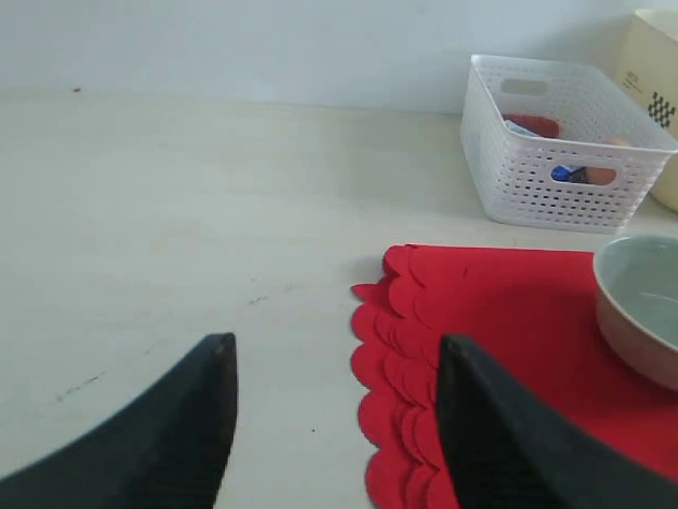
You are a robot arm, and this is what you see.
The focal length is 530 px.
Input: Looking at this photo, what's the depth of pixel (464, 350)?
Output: About 107 mm.
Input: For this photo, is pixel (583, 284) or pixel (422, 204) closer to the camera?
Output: Pixel (583, 284).
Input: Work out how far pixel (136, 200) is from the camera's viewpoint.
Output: About 466 mm.
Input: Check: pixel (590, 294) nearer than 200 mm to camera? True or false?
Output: False.
